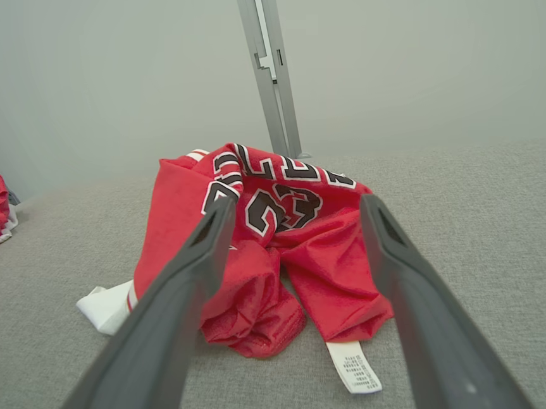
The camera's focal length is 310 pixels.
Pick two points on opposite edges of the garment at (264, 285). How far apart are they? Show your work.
Real span: about 14.1 cm
Edge pixels: (247, 356), (295, 160)
Span in the image = sqrt((295 - 247)^2 + (356 - 160)^2) = 202 px
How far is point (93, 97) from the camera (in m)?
0.838
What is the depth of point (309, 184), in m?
0.237
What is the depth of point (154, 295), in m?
0.071
